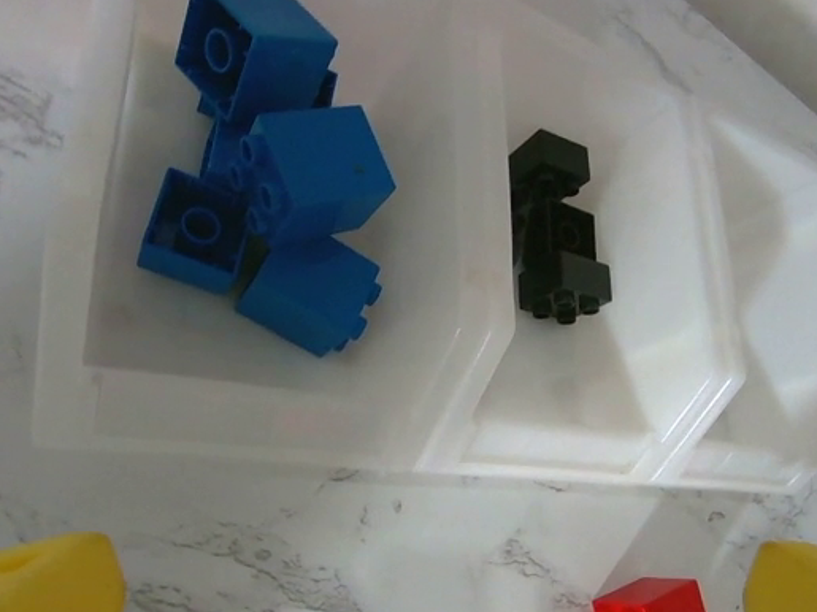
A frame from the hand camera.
gripper to the blue lego at (257, 54): go left or go right? Reply in plain English.
That's left.
From the hand camera, give the blue lego at (257, 54)'s vertical offset from the gripper centerline. A rough figure will do. Reply in plain English.
Jog 7 cm up.
